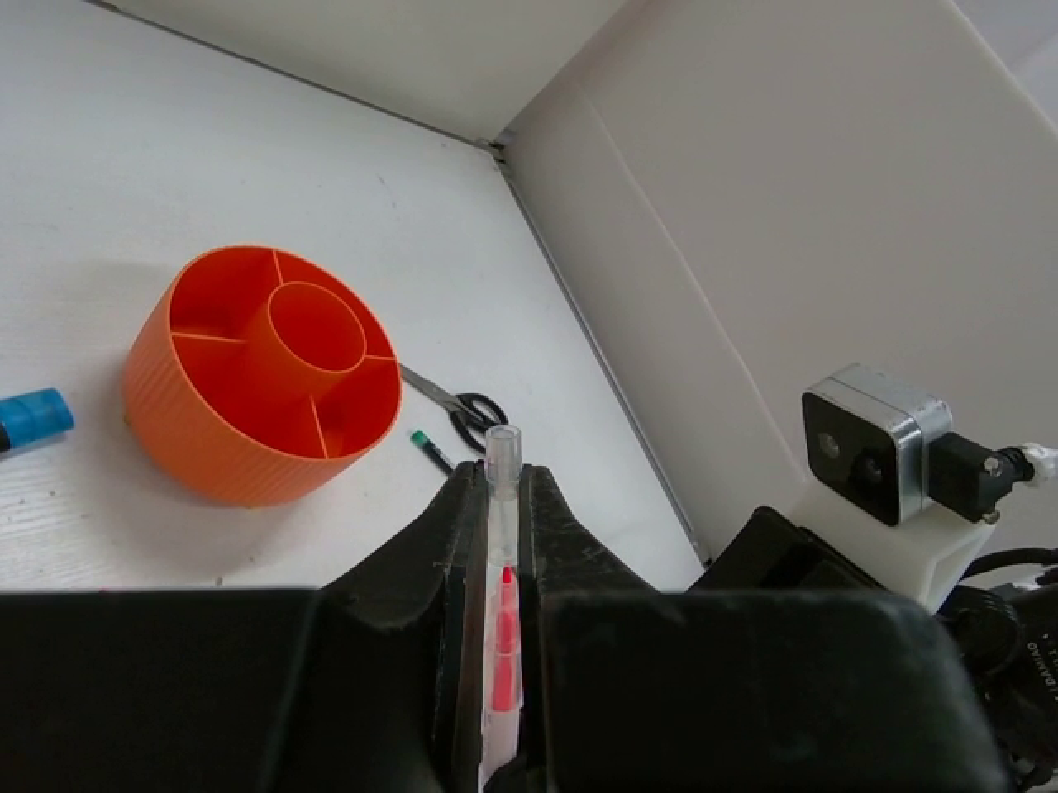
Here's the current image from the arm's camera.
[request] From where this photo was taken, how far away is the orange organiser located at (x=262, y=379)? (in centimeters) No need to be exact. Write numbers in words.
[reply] Thirty-six centimetres.
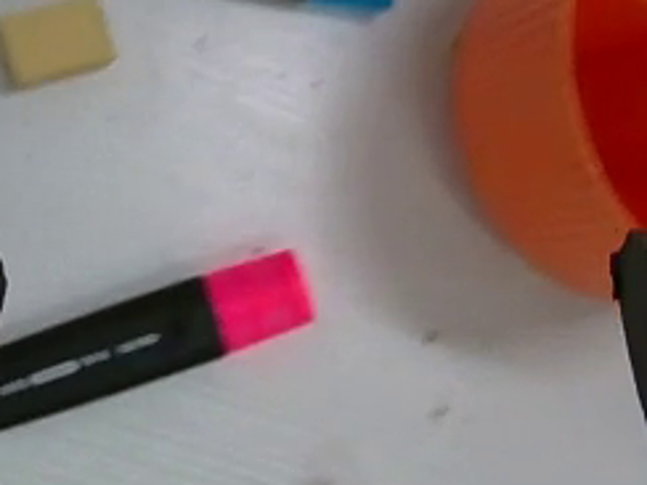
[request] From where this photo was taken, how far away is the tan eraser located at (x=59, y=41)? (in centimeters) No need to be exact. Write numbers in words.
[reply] Thirty-two centimetres.
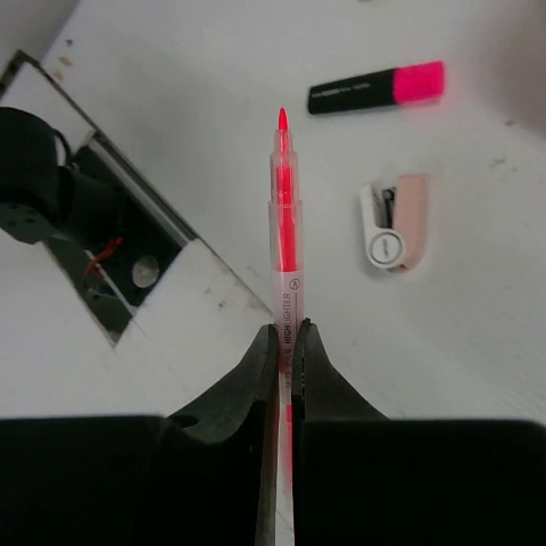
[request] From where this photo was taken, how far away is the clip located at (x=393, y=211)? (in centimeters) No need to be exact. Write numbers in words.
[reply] Thirty centimetres.
